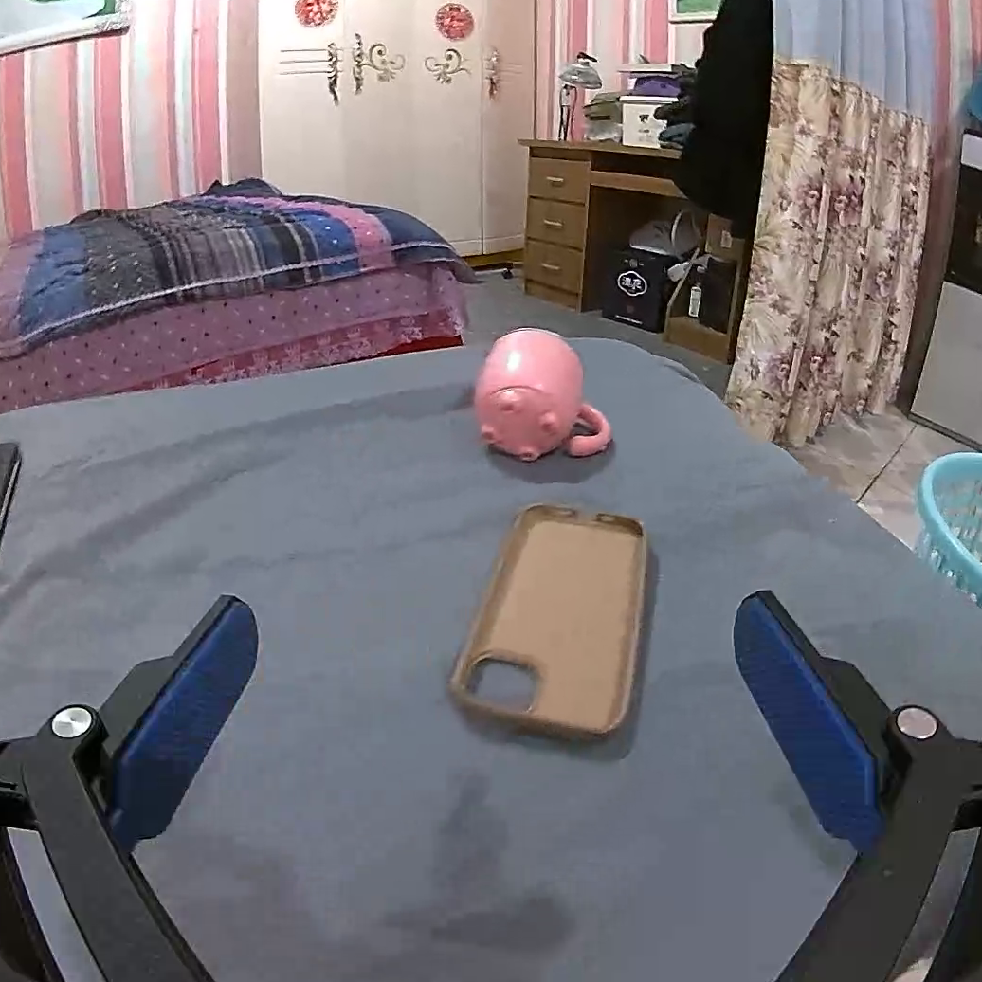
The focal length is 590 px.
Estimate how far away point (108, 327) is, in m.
0.94
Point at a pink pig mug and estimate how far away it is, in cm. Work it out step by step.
Location: (536, 409)
Edge pixels: (517, 329), (550, 454)
Apparent size = √((550 - 517)² + (454 - 329)²) = 129 px
True size ≈ 9.1 cm
Depth = focal length × true size / apparent size = 590 × 9.1 / 129 = 41.6 cm
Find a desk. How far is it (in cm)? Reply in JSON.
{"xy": [588, 214], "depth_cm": 227.7}
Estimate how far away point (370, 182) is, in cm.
254.5
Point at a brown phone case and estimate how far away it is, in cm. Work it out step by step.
Location: (559, 612)
Edge pixels: (478, 609), (643, 634)
Apparent size = √((643 - 478)² + (634 - 609)²) = 167 px
True size ≈ 8.0 cm
Depth = focal length × true size / apparent size = 590 × 8.0 / 167 = 28.3 cm
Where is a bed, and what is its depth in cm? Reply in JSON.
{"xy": [114, 290], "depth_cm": 95.4}
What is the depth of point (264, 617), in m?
0.27
